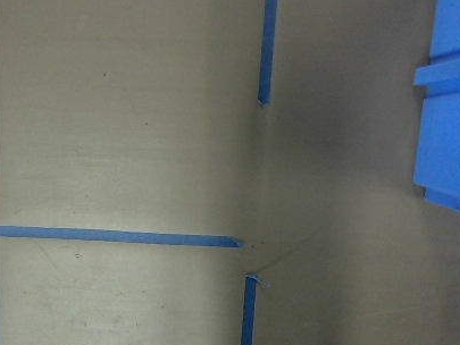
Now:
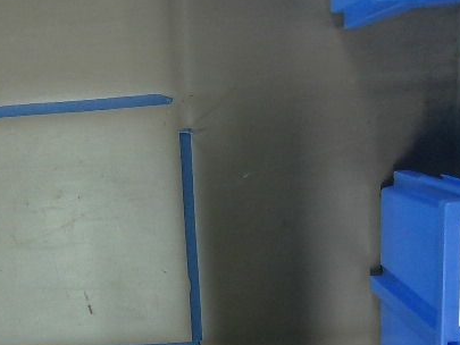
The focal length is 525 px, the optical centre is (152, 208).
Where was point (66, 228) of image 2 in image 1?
out of view
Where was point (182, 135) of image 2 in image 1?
[247, 279]
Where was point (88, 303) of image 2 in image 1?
out of view
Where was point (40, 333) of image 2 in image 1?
out of view
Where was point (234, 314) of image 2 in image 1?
out of view
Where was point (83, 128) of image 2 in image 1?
[150, 260]
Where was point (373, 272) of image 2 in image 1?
out of view
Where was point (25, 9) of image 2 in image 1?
[109, 141]
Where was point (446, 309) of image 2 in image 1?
out of view
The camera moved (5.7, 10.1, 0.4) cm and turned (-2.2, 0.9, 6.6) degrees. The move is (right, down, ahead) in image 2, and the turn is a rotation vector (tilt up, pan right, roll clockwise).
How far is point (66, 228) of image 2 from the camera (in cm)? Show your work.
In image 1: out of view, so can't triangulate
Depth by eye ≈ 49.2 cm
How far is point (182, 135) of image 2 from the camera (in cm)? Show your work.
In image 1: (247, 279)
Lens distortion: small
With the camera's turn undone = (247, 279) rotated by (2.2, -0.9, -6.6) degrees = (244, 248)
Shift in y = 248 − 135 = 113 px
Pixels from centre = 248 − 208 = 40 px
Depth = (focal length × move down − pixels from centre × move ahead) ÷ shift = (525 × 10.1 − 40 × 0.4) ÷ 113 = (5302.5 − 16) ÷ 113 = 5286.5 ÷ 113 = 46.8 cm
